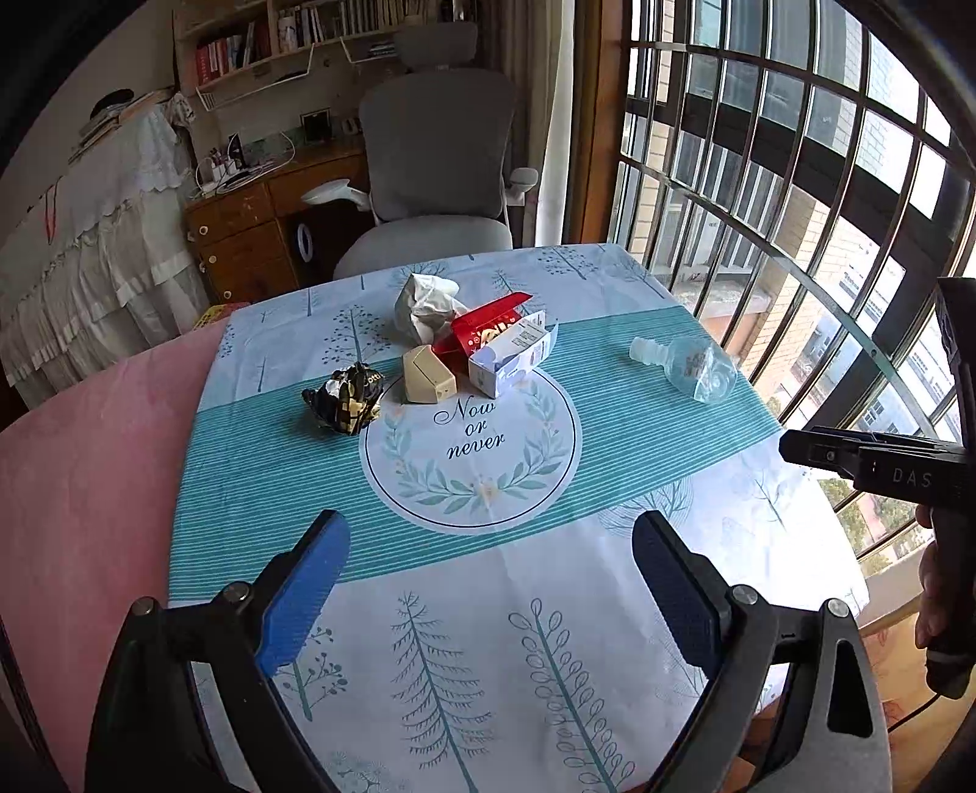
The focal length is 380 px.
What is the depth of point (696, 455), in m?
0.32
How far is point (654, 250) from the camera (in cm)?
91.0
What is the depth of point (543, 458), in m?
0.32
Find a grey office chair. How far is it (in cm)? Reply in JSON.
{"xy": [434, 159], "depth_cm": 92.4}
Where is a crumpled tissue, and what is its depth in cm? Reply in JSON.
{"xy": [424, 302], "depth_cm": 37.8}
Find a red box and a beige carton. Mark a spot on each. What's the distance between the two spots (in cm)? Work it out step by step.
Red box: pixel (482, 324), depth ~ 35.9 cm
Beige carton: pixel (426, 376), depth ~ 35.0 cm
Difference in the image plane ~ 7.4 cm
Depth difference = 35.9 - 35.0 = 0.9 cm
Distance = sqrt(difference in the image plane**2 + depth difference**2) = sqrt(7.4**2 + 0.9**2) = 7.5 cm
